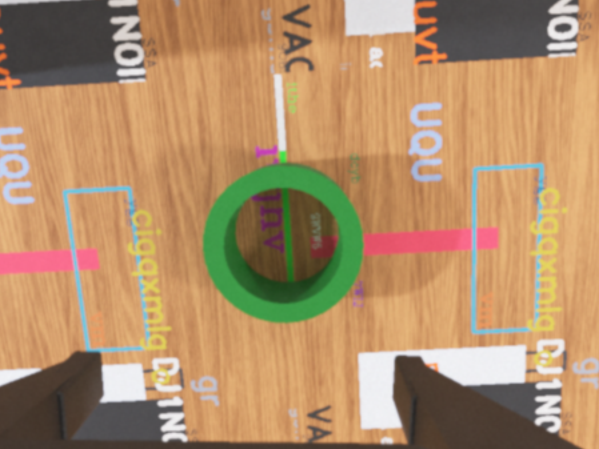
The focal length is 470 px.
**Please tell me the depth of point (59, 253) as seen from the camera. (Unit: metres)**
0.35 m or so.

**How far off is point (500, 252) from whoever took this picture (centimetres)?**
Looks like 34 cm.

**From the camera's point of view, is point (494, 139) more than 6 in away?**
yep

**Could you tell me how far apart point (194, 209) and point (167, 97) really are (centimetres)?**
~8 cm

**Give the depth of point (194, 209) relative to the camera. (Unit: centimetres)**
The depth is 34 cm.

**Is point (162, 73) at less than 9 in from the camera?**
nope

